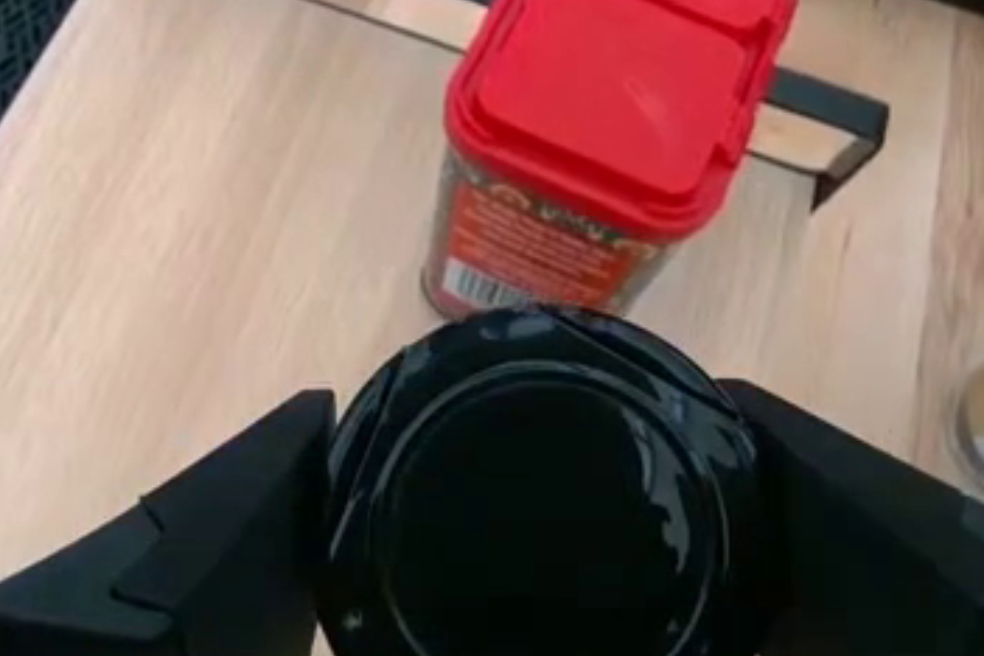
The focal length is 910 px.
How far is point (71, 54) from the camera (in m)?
0.23
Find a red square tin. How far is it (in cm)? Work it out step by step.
Pixel: (623, 91)
Opposite edges: (454, 68), (736, 170)
Span in pixels = √((736 − 454)² + (170 − 68)²) = 300 px
Actual span ≈ 5.0 cm
Distance from the camera = focal length × actual span ÷ span in pixels = 910 × 5.0 ÷ 300 = 15.2 cm
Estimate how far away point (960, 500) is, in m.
0.07
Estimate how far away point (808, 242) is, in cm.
41.1
